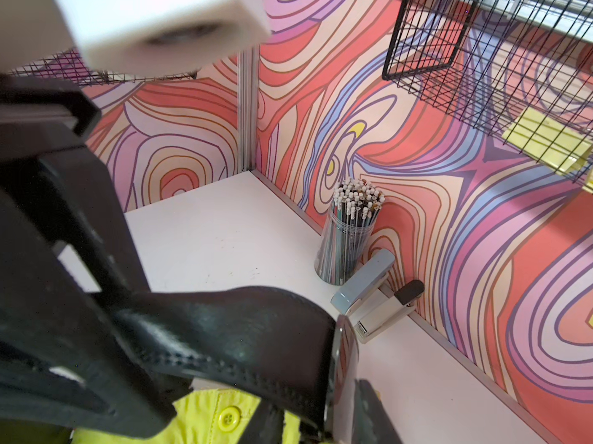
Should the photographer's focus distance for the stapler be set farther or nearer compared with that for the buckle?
Farther.
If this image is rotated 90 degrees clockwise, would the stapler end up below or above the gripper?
Below.
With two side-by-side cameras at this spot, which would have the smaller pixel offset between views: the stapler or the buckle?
The stapler.
